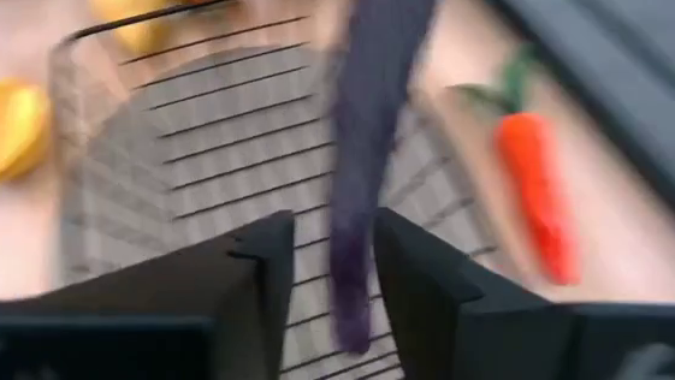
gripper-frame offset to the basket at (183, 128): 0.114 metres to the left; 0.045 metres down; 0.279 metres forward.
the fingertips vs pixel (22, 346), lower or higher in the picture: Higher.
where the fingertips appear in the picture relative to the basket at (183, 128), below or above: Below.
